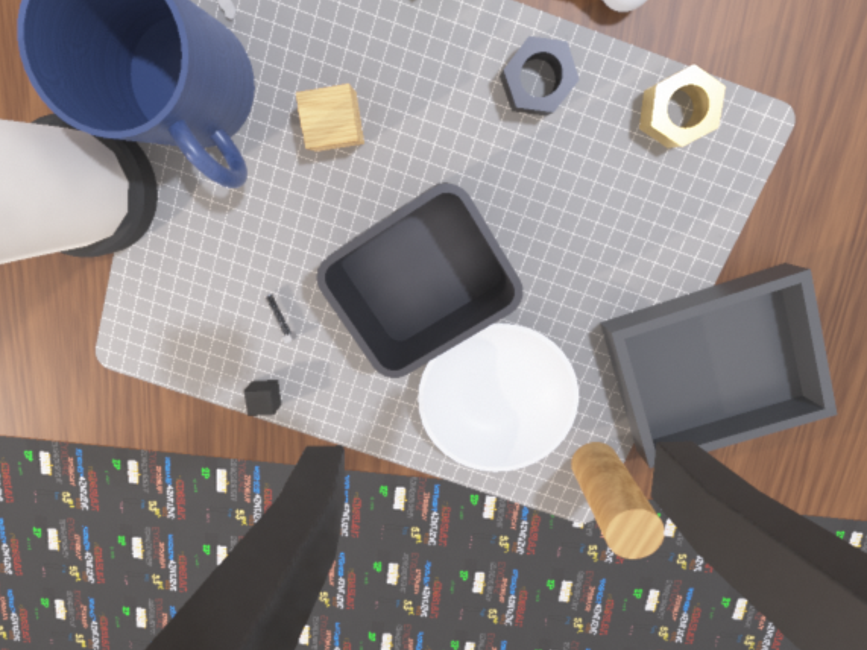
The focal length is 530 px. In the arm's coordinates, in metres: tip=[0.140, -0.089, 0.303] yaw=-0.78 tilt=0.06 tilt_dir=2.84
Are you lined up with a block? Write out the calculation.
Block: at (330, 117)
Spot straight below the gripper: (458, 289)
Offset right in the image ≈ -0.078 m
Offset up in the image ≈ 0.107 m
Image right, in the arm's axes = (cos(yaw), sin(yaw)) = (cos(-0.78), sin(-0.78)) = (0.711, -0.703)
Image up, in the arm's axes = (-sin(yaw), cos(yaw)) = (0.703, 0.711)
Move = offset right × image right + offset up × image up = -0.078 × (0.711, -0.703) + 0.107 × (0.703, 0.711) = (0.020, 0.131) m
New position = tip + move = (0.140, -0.089) + (0.020, 0.131) = (0.160, 0.042) m
Distance to move = √(0.020² + 0.131²) = 0.133 m
Lined up (within 0.02 m)? 0.133 ≥ 0.02, so no
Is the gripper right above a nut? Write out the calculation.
Nut: at (561, 70)
Spot straight below the gripper: (458, 289)
Offset right in the image ≈ 0.056 m
Offset up in the image ≈ 0.134 m
Image right, in the arm's axes = (cos(yaw), sin(yaw)) = (cos(-0.78), sin(-0.78)) = (0.711, -0.703)
Image up, in the arm's axes = (-sin(yaw), cos(yaw)) = (0.703, 0.711)
Move = offset right × image right + offset up × image up = 0.056 × (0.711, -0.703) + 0.134 × (0.703, 0.711) = (0.134, 0.056) m
New position = tip + move = (0.140, -0.089) + (0.134, 0.056) = (0.274, -0.033) m
Distance to move = √(0.134² + 0.056²) = 0.145 m
Lined up (within 0.02 m)? 0.145 ≥ 0.02, so no
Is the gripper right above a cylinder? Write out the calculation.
Cylinder: at (617, 501)
Spot straight below the gripper: (458, 289)
Offset right in the image ≈ 0.095 m
Offset up in the image ≈ -0.116 m
Image right, in the arm's axes = (cos(yaw), sin(yaw)) = (cos(-0.78), sin(-0.78)) = (0.711, -0.703)
Image up, in the arm's axes = (-sin(yaw), cos(yaw)) = (0.703, 0.711)
Move = offset right × image right + offset up × image up = 0.095 × (0.711, -0.703) + (-0.116) × (0.703, 0.711) = (-0.014, -0.149) m
New position = tip + move = (0.140, -0.089) + (-0.014, -0.149) = (0.126, -0.238) m
Distance to move = √((-0.014)² + (-0.149)²) = 0.150 m
Lined up (within 0.02 m)? 0.150 ≥ 0.02, so no
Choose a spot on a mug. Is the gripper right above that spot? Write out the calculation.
Mug: at (132, 59)
Spot straight below the gripper: (458, 289)
Offset right in the image ≈ -0.206 m
Offset up in the image ≈ 0.144 m
Image right, in the arm's axes = (cos(yaw), sin(yaw)) = (cos(-0.78), sin(-0.78)) = (0.711, -0.703)
Image up, in the arm's axes = (-sin(yaw), cos(yaw)) = (0.703, 0.711)
Move = offset right × image right + offset up × image up = -0.206 × (0.711, -0.703) + 0.144 × (0.703, 0.711) = (-0.045, 0.247) m
New position = tip + move = (0.140, -0.089) + (-0.045, 0.247) = (0.095, 0.158) m
Distance to move = √((-0.045)² + 0.247²) = 0.251 m
Lined up (within 0.02 m)? 0.251 ≥ 0.02, so no
